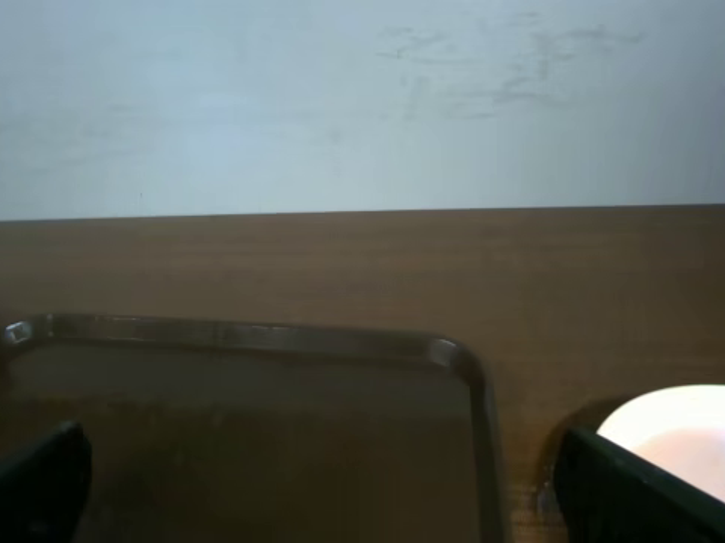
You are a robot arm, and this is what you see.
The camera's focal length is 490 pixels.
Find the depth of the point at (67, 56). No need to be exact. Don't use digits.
Fifty-five centimetres
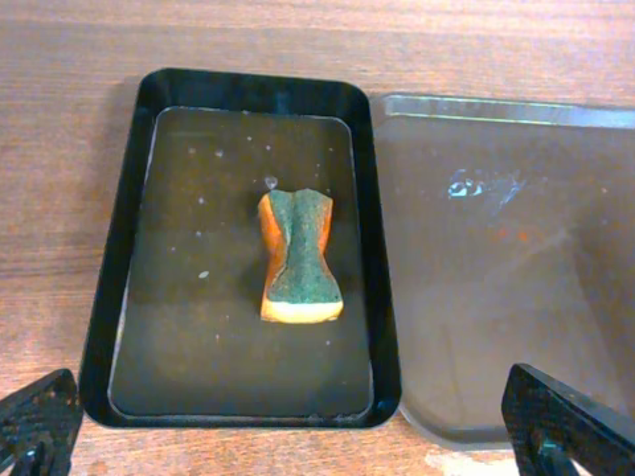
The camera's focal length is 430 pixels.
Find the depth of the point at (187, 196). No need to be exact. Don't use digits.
Thirty-four centimetres
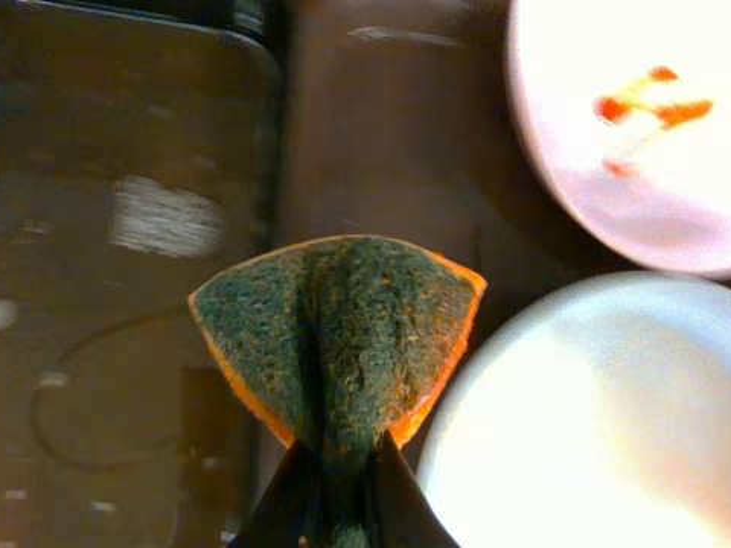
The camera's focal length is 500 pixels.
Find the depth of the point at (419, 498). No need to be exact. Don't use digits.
Seven centimetres
